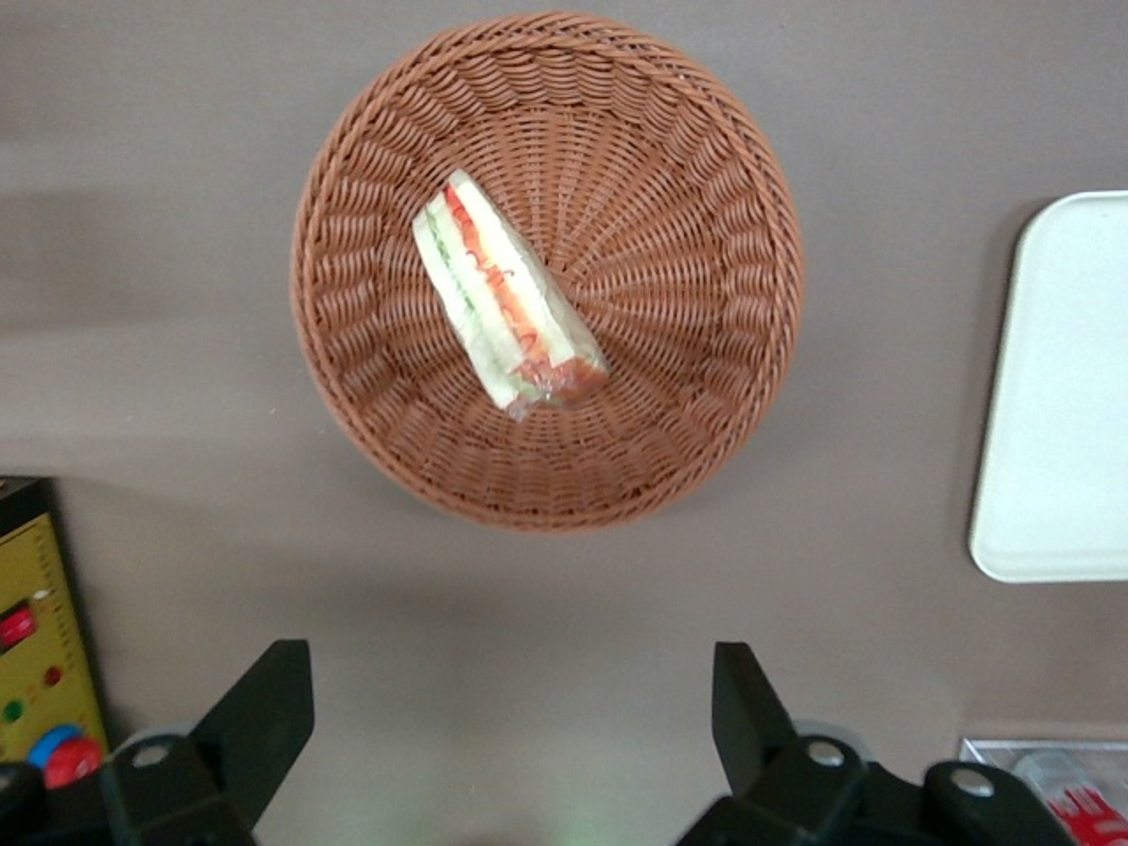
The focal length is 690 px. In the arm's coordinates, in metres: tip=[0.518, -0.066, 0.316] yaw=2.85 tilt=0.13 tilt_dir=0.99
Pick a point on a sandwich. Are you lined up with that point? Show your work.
Sandwich: at (508, 300)
Spot straight below the gripper: (565, 377)
Offset right in the picture ~ -0.024 m
Offset up in the picture ~ 0.062 m
Picture right, in the arm's axes = (cos(yaw), sin(yaw)) = (cos(2.85), sin(2.85)) = (-0.958, 0.287)
Picture up, in the arm's axes = (-sin(yaw), cos(yaw)) = (-0.287, -0.958)
Move = offset right * picture right + offset up * picture up = -0.024 * (-0.958, 0.287) + 0.062 * (-0.287, -0.958) = (0.005, -0.066) m
Goal = tip + move = (0.518, -0.066) + (0.005, -0.066) = (0.523, -0.132) m
Length of the move = sqrt(0.005**2 + (-0.066)**2) = 0.066 m
Lined up (within 0.02 m)? 0.066 >= 0.02, so no
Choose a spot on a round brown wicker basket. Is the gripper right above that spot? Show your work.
Round brown wicker basket: at (705, 355)
Spot straight below the gripper: (565, 377)
Offset right in the picture ~ 0.091 m
Offset up in the picture ~ 0.018 m
Picture right, in the arm's axes = (cos(yaw), sin(yaw)) = (cos(2.85), sin(2.85)) = (-0.958, 0.287)
Picture up, in the arm's axes = (-sin(yaw), cos(yaw)) = (-0.287, -0.958)
Move = offset right * picture right + offset up * picture up = 0.091 * (-0.958, 0.287) + 0.018 * (-0.287, -0.958) = (-0.092, 0.009) m
Goal = tip + move = (0.518, -0.066) + (-0.092, 0.009) = (0.426, -0.057) m
Length of the move = sqrt((-0.092)**2 + 0.009**2) = 0.092 m
Lined up (within 0.02 m)? 0.092 >= 0.02, so no
